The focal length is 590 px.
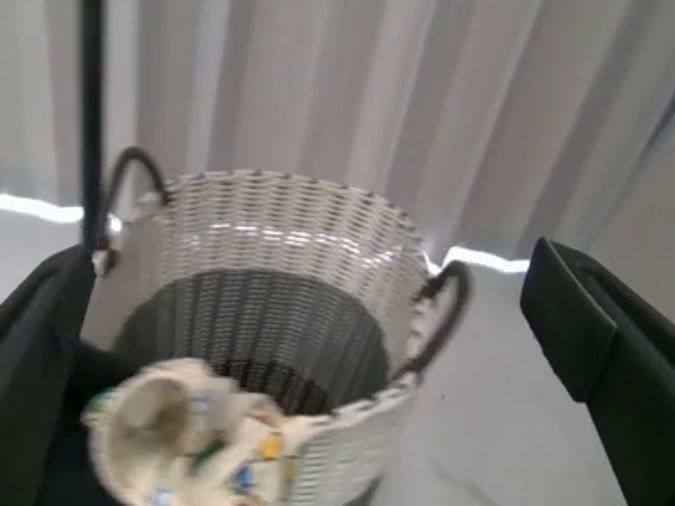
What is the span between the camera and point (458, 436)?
3.427 feet

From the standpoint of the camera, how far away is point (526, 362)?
50.75 inches

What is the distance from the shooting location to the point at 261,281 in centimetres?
80.0

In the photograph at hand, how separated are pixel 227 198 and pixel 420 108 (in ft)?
2.668

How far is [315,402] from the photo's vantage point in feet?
2.800

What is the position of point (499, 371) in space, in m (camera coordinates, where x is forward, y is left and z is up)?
(1.240, -0.330, -0.246)

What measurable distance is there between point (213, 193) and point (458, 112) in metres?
0.894

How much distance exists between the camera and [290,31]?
1.238 meters

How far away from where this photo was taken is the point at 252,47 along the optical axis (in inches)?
48.80

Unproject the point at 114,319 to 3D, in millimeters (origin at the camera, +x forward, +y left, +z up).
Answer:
(585, 235, -69)

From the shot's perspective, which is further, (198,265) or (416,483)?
(416,483)

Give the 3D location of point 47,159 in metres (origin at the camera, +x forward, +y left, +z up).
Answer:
(1.333, 0.700, 0.228)

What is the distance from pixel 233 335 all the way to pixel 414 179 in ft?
2.645

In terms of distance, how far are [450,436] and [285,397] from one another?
33.6 cm

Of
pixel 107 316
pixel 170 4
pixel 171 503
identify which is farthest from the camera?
pixel 170 4

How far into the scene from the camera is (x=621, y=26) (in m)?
1.383

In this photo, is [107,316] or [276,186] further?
[276,186]

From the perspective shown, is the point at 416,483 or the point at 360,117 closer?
the point at 416,483

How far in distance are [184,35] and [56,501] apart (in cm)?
106.2

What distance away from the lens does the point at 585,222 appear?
1.634 metres

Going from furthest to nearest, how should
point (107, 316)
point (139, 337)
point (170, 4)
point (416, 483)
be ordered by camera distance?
1. point (170, 4)
2. point (416, 483)
3. point (139, 337)
4. point (107, 316)

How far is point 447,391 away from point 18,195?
110.2 centimetres

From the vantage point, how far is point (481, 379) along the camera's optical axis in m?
1.201
